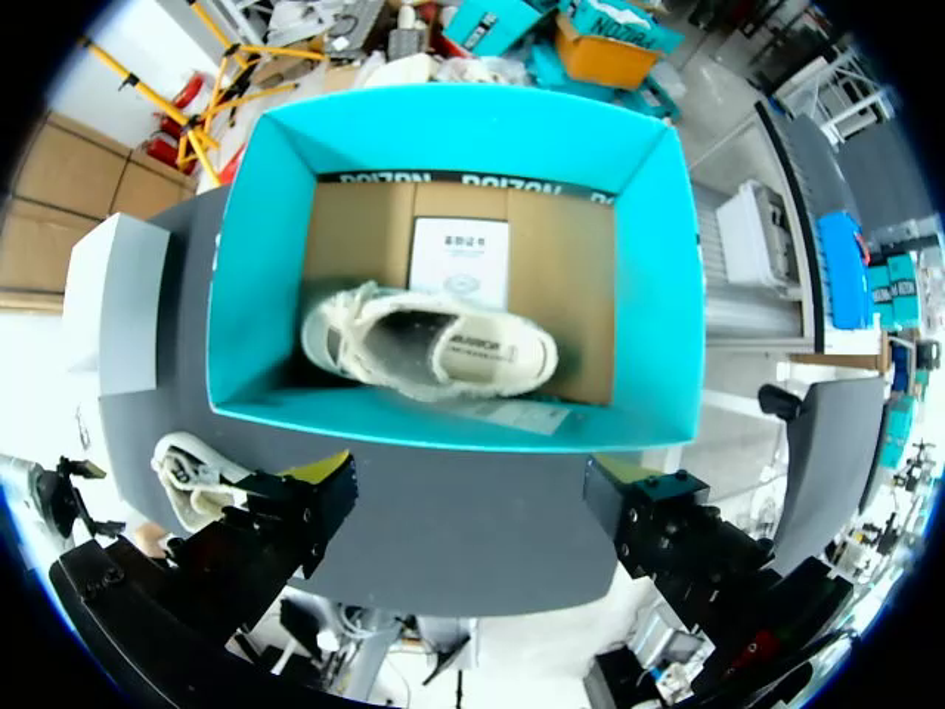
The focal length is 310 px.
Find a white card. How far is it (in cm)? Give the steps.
Position in the image: (456, 259)
Opposite edges: (411, 257), (508, 266)
Span in the image = √((508 − 411)² + (266 − 257)²) = 97 px
Actual span ≈ 11.1 cm
Distance = focal length × actual span ÷ span in the image = 310 × 11.1 ÷ 97 = 35.5 cm
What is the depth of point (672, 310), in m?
0.238
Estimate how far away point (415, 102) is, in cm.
21.1
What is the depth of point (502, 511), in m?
0.350
